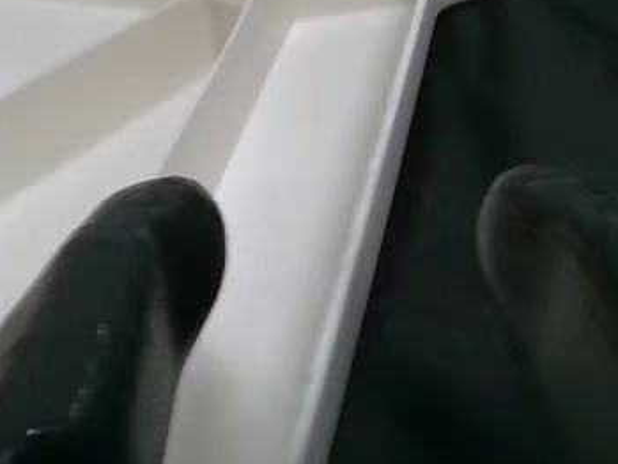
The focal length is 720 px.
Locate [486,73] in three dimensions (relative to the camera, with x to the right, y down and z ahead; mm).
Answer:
(54, -48, 219)

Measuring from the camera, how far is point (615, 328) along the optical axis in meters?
0.069

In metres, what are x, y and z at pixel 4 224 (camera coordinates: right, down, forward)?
(-0.082, -0.002, 0.192)

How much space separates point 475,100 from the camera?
212 millimetres

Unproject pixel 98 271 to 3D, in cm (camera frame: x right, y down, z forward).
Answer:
(-2.0, 0.4, 7.0)

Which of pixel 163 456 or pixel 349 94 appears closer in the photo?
pixel 163 456

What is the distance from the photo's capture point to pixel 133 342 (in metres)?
0.064

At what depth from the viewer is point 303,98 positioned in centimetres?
20.6

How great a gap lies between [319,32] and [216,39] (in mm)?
32

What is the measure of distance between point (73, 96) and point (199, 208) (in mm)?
126

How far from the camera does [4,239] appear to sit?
189 mm

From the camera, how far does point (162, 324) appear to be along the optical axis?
7.4cm

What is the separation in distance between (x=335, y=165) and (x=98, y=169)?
0.221 feet

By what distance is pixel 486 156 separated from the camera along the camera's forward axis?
0.651 ft

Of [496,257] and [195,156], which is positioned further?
[195,156]

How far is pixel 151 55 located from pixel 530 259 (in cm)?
15.5

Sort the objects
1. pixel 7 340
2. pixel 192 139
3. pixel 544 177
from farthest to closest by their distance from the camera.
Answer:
pixel 192 139
pixel 544 177
pixel 7 340

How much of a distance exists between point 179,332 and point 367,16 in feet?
0.545

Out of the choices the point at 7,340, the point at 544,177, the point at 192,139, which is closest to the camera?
the point at 7,340

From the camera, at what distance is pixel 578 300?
0.076m

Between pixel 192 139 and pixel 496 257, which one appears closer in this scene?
pixel 496 257

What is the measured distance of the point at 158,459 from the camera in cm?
7.5
